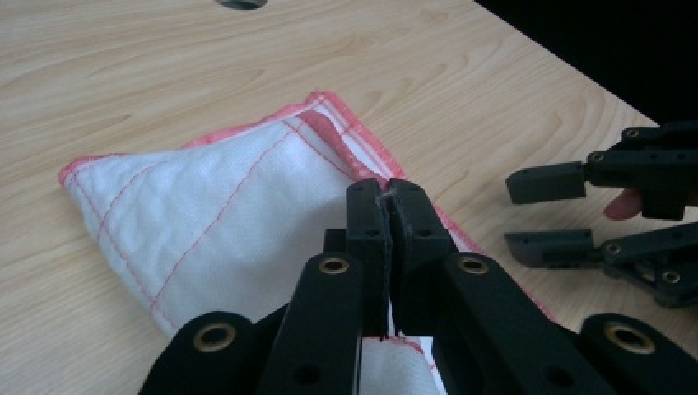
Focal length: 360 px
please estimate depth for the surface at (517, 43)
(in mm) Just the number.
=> 378
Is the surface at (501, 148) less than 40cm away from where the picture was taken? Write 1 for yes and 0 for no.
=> 1
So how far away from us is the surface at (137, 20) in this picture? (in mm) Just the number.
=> 278
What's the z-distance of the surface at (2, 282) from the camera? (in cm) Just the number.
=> 15.6
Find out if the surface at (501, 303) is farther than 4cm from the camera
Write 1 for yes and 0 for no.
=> 1
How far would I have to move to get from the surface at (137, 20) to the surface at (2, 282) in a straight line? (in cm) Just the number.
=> 21.4
